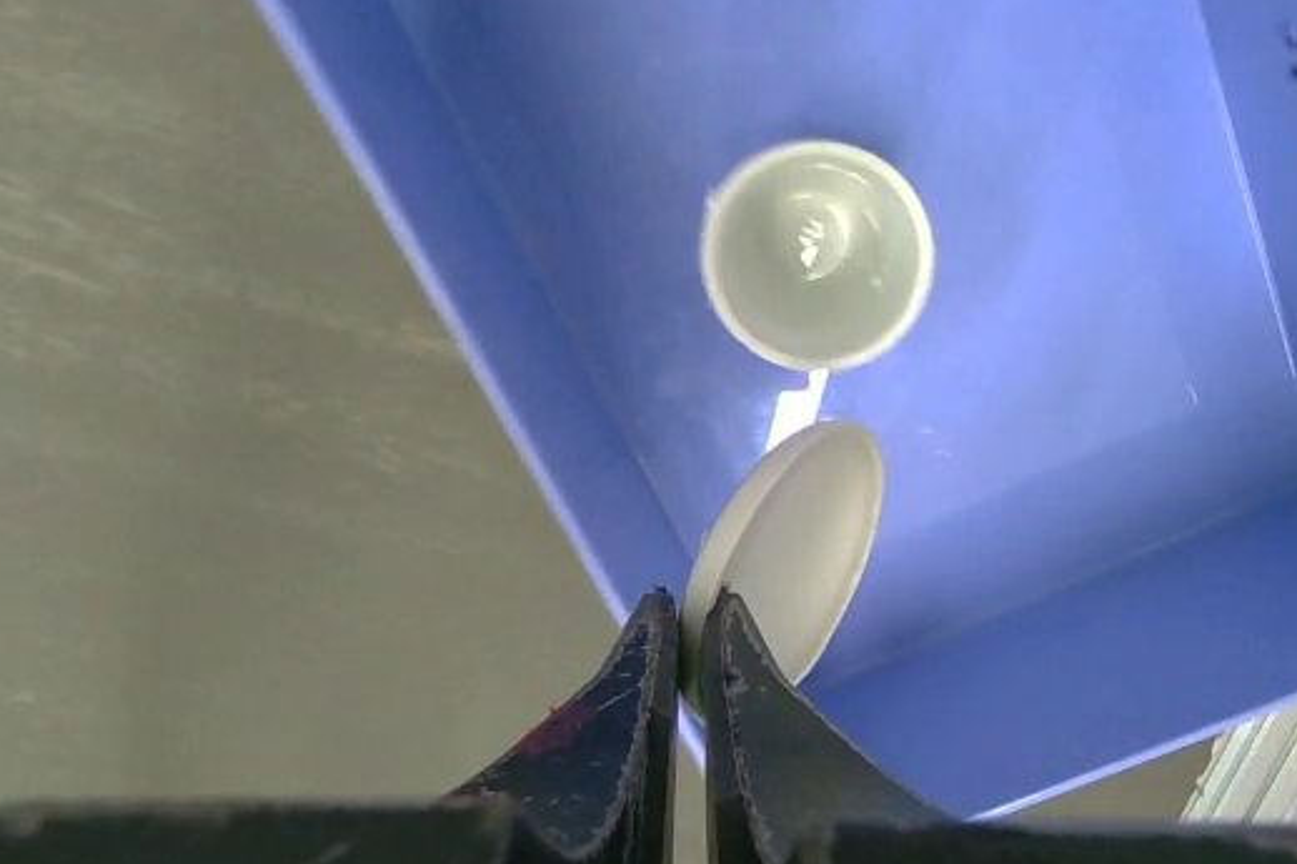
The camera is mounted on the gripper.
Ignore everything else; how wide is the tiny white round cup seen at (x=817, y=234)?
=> 4.9 cm
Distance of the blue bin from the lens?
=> 24.6 cm
